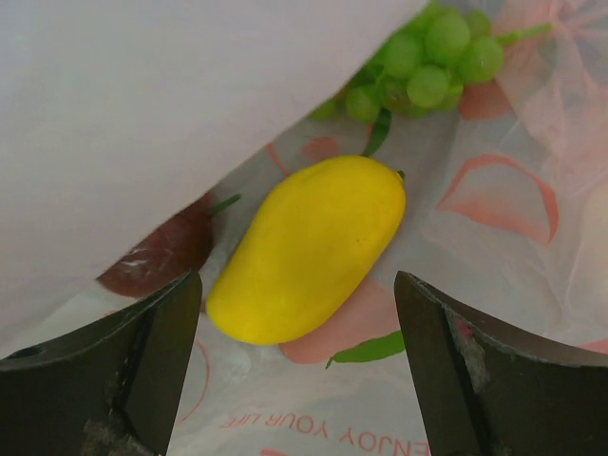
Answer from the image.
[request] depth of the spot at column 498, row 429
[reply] 72 millimeters
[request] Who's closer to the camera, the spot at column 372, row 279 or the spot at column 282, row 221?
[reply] The spot at column 282, row 221
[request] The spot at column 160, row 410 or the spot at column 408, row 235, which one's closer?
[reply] The spot at column 160, row 410
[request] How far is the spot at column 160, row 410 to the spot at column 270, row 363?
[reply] 123 millimeters
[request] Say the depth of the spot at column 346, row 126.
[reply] 218 millimeters
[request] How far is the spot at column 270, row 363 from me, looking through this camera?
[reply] 223 millimeters
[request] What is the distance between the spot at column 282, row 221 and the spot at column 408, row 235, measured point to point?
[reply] 80 millimeters
